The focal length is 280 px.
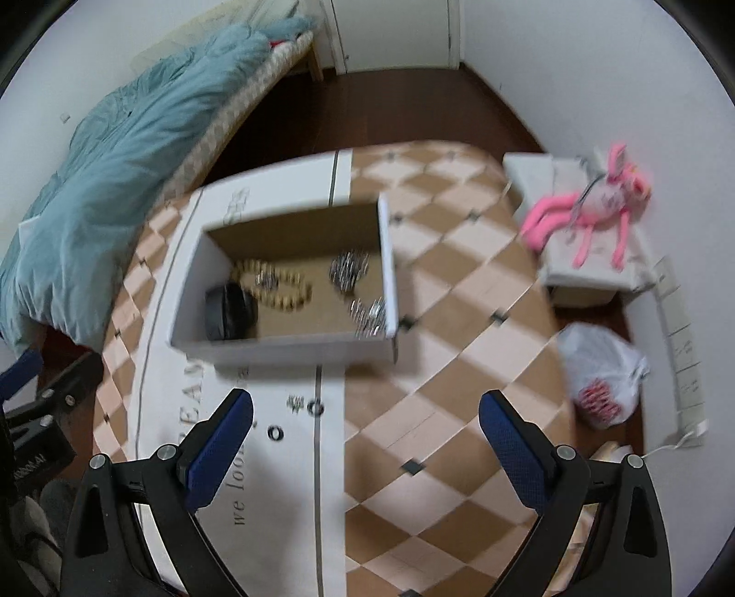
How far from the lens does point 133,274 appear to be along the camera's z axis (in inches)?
12.97

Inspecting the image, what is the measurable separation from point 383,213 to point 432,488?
216 mm

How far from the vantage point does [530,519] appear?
0.155m

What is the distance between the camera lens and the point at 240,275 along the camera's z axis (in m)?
0.288

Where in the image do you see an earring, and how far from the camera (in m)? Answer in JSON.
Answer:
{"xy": [294, 402], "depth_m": 0.227}

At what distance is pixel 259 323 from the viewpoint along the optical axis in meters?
0.262

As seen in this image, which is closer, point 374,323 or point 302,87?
point 374,323

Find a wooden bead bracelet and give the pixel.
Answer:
[280,286]

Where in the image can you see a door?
[394, 32]

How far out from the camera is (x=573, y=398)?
0.482m

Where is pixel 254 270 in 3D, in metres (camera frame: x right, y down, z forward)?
(-0.119, -0.045, 0.285)

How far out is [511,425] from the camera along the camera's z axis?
3.15 inches

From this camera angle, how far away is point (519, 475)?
0.227 feet

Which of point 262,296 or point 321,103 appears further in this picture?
point 321,103

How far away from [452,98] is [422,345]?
66.04 inches

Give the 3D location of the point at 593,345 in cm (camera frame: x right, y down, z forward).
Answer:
(52.7, 7.6, 49.5)

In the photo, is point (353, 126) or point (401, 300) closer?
point (401, 300)

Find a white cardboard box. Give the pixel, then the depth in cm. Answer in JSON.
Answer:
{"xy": [294, 345], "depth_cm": 18.1}

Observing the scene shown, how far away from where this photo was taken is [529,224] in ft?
1.775

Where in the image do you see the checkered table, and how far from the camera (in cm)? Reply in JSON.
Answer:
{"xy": [459, 367], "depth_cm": 22.2}

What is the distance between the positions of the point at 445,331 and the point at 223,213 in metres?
0.327

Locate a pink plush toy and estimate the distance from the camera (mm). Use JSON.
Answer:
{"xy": [592, 206], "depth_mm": 499}

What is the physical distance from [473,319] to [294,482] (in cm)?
20.7
